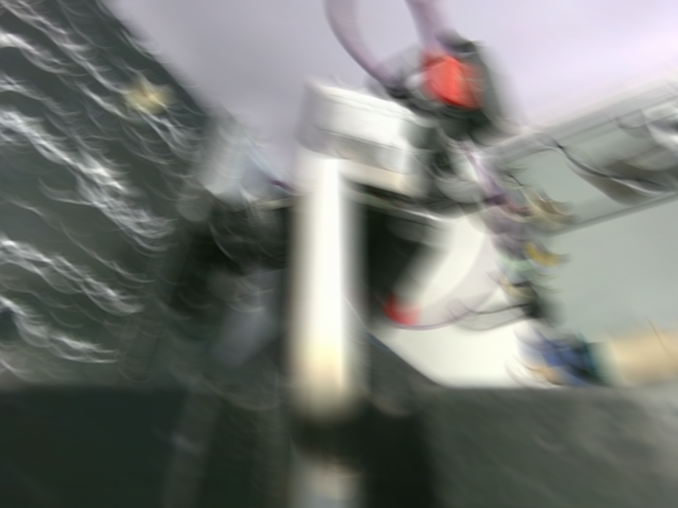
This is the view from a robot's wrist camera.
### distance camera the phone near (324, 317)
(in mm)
about 85 millimeters

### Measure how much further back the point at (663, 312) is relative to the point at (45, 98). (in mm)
about 1828 millimeters

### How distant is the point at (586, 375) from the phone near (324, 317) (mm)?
about 2435 millimeters

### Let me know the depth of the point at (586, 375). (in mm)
about 2068 millimeters

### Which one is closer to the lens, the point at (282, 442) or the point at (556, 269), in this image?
the point at (282, 442)

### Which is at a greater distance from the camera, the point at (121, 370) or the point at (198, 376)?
the point at (198, 376)

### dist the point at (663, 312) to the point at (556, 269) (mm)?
about 594 millimeters

